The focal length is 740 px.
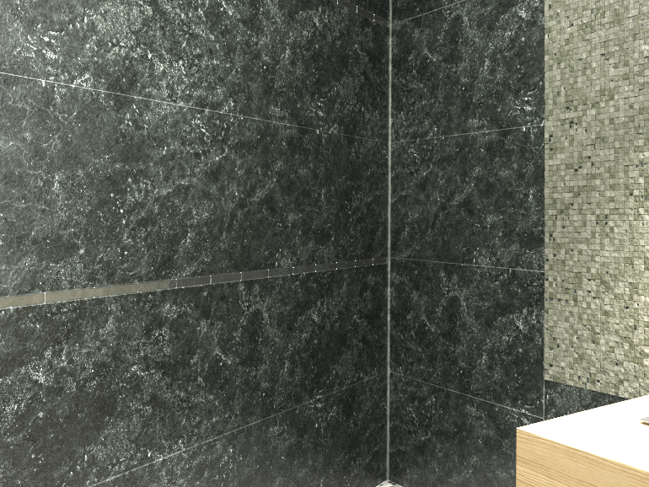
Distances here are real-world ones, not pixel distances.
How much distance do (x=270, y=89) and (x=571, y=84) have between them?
110cm

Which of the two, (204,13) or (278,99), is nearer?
(204,13)

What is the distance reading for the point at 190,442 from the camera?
8.30 ft

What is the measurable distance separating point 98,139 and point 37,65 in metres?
0.25

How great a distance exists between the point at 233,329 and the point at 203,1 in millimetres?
1107

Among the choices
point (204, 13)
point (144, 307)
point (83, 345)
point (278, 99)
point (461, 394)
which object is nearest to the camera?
point (83, 345)

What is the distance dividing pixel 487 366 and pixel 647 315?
840mm

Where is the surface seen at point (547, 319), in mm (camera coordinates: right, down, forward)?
(816, 285, 2633)

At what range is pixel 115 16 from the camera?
7.35 feet

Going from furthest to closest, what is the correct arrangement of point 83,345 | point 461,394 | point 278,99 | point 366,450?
point 366,450
point 461,394
point 278,99
point 83,345

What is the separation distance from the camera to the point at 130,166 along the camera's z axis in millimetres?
2299

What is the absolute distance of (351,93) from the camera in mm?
3245

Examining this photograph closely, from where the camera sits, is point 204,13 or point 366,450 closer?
point 204,13

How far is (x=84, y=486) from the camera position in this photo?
87.0 inches

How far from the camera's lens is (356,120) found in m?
3.29

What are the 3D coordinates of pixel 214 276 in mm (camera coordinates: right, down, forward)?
(-357, 110, 2594)

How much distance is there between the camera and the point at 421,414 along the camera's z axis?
3.35m

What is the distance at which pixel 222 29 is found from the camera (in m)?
2.59

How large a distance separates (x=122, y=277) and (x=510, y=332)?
1.41 metres

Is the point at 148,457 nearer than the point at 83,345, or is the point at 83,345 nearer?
the point at 83,345

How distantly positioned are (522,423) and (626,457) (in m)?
1.16

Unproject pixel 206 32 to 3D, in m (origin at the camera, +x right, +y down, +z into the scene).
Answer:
(-0.38, -0.70, 2.53)

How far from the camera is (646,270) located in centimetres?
224
